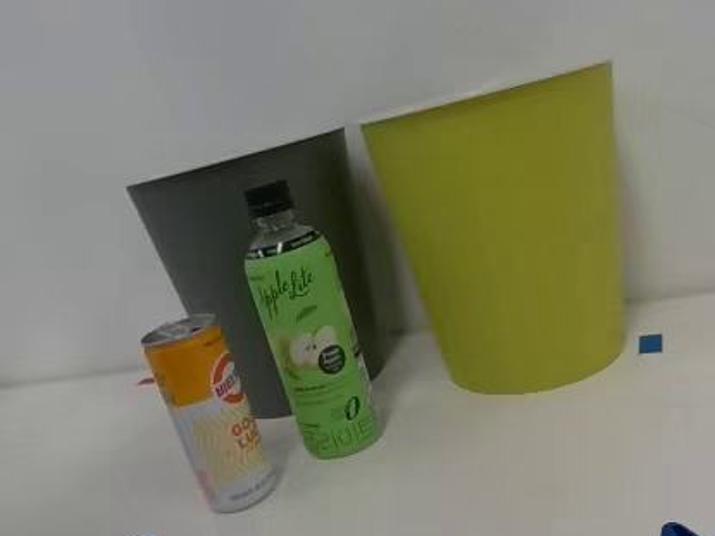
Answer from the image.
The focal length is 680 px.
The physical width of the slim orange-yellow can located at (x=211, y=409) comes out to 5cm.
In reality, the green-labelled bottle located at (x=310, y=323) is 6cm wide.
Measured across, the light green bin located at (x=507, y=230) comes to 17cm.
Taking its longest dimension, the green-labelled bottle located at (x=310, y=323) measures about 19cm.
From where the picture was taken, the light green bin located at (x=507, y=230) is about 48cm away.
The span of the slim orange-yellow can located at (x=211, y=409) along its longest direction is 14cm.
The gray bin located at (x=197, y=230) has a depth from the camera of 53cm.
